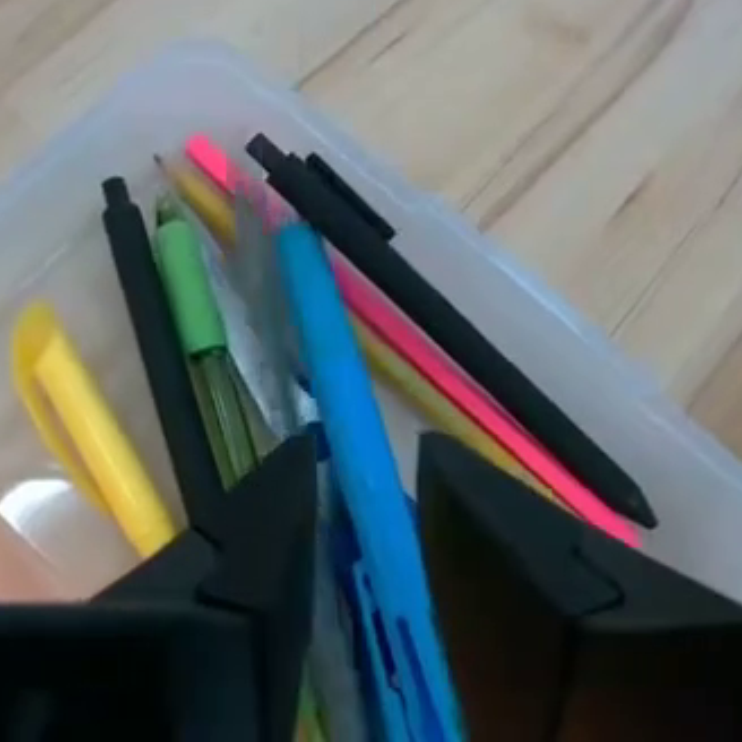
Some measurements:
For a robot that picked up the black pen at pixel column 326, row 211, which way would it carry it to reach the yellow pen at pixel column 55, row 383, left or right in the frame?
Left

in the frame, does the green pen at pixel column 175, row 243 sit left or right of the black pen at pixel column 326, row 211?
Left

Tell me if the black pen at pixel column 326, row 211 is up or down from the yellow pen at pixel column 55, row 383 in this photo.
Up

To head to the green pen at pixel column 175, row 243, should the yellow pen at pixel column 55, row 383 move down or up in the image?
Up

